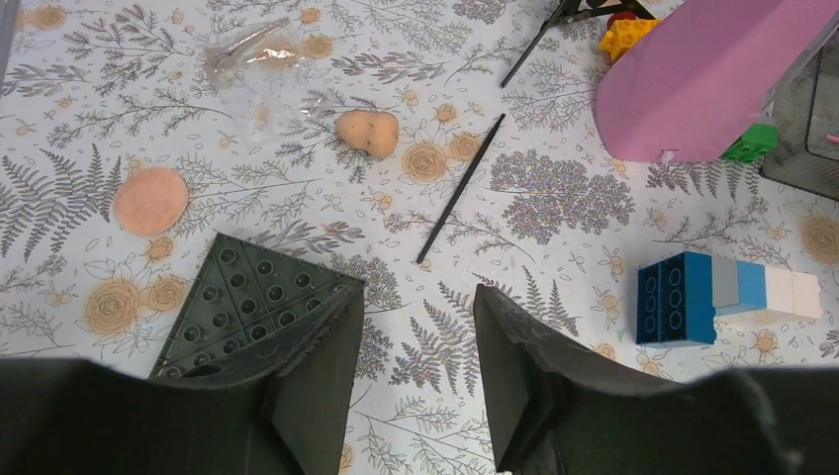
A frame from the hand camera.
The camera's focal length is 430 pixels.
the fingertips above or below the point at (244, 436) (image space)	Above
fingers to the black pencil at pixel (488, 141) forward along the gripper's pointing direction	23.8 cm
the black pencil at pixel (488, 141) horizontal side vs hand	Right
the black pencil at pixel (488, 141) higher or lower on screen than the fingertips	Higher
